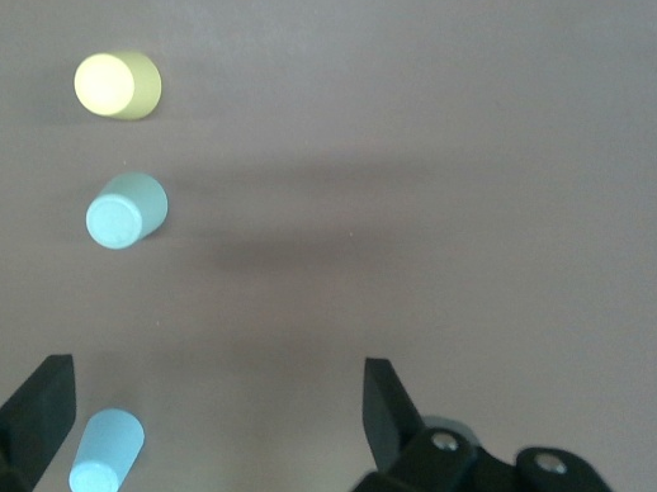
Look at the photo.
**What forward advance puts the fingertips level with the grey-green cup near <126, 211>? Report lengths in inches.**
12.6

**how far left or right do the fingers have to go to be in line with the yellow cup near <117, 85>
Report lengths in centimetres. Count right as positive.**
-11.7

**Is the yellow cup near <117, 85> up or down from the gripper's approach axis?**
up

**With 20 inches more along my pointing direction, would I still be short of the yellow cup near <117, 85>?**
no

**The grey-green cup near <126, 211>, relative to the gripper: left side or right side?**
left

